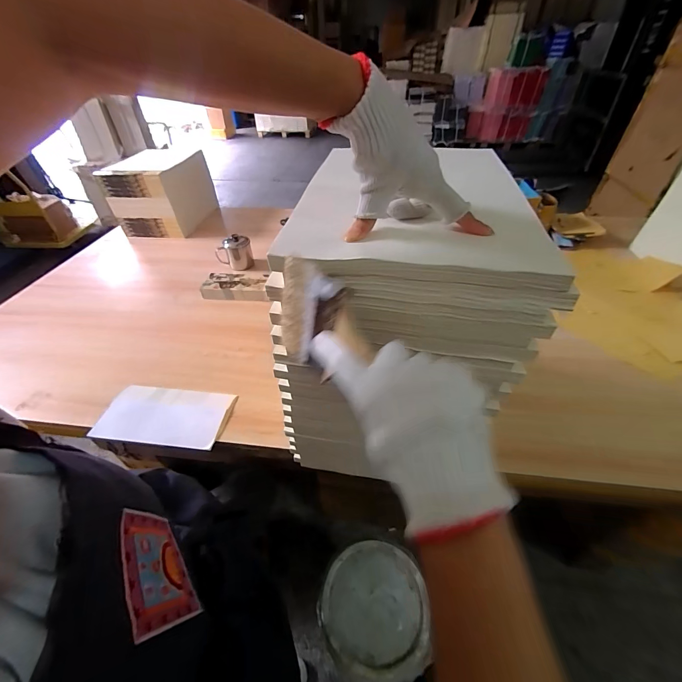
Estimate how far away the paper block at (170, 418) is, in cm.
68.6
